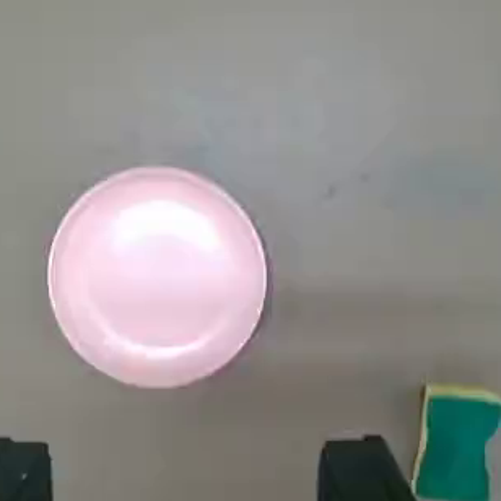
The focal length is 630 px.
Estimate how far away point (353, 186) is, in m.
0.579
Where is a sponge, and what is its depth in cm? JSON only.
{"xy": [461, 417], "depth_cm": 55.7}
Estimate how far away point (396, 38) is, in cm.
56.6
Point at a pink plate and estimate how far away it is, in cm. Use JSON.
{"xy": [156, 270], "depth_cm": 58.9}
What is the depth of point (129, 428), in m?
0.608
